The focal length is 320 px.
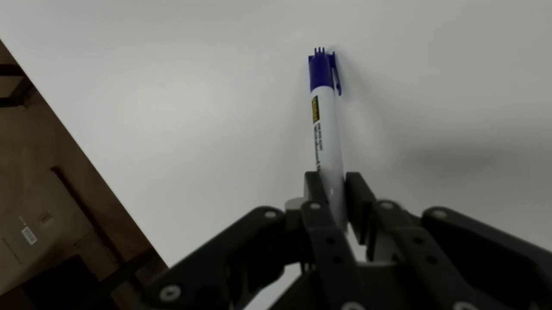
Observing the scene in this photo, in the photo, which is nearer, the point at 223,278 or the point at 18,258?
the point at 223,278

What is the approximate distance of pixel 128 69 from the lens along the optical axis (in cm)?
27.6

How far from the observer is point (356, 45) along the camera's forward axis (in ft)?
0.721

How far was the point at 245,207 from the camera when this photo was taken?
27.3 cm

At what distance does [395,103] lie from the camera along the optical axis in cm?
22.1

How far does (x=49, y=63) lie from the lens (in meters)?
0.297

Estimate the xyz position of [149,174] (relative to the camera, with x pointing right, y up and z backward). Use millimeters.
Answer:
(-119, -17, -294)

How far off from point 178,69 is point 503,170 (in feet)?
0.826

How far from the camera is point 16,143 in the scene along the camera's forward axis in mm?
1342

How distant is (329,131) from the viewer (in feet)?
0.592

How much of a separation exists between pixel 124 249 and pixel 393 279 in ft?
4.661

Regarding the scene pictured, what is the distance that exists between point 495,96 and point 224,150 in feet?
0.650

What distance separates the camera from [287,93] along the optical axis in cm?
24.1

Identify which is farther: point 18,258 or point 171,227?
point 18,258

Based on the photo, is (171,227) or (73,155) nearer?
(171,227)

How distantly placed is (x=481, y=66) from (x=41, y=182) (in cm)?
157.2

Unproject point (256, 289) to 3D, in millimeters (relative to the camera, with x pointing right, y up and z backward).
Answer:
(-8, -48, -114)

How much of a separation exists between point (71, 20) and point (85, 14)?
17 millimetres

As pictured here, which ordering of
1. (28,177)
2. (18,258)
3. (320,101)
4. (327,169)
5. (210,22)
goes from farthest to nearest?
(18,258) > (28,177) > (210,22) > (320,101) > (327,169)

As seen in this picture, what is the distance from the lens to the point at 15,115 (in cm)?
131.0

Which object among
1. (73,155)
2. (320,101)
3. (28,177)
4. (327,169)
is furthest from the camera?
(28,177)

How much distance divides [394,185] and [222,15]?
0.183 meters

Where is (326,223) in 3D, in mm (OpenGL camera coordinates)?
(18, -25, -117)
